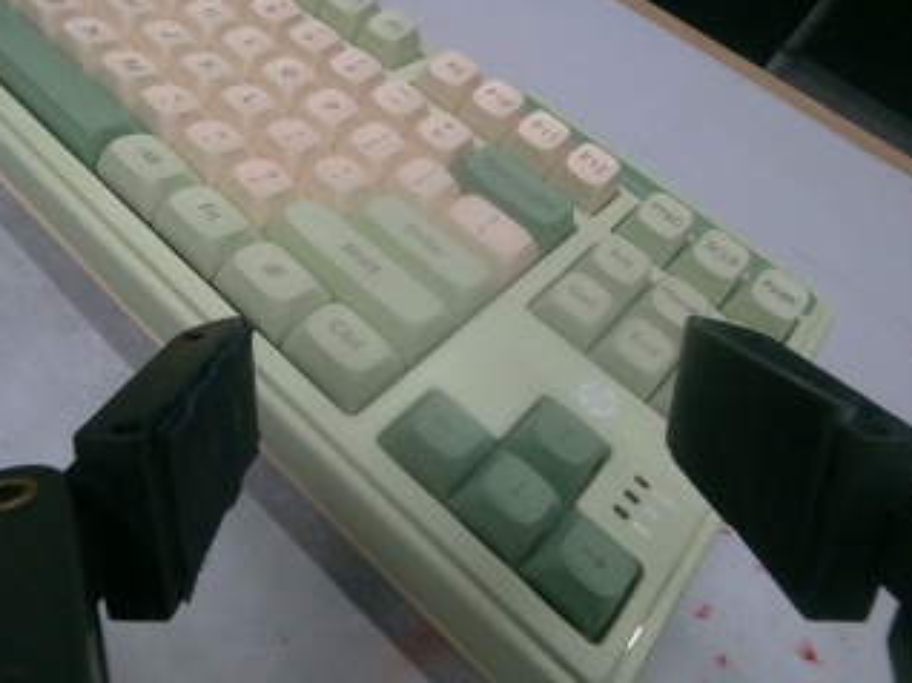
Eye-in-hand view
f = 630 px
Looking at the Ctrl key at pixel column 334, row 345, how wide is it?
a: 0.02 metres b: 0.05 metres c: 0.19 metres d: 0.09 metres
a
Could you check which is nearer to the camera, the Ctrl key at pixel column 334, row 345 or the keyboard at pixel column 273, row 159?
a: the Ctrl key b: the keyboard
a
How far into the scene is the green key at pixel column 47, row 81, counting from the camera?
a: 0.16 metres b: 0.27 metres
a
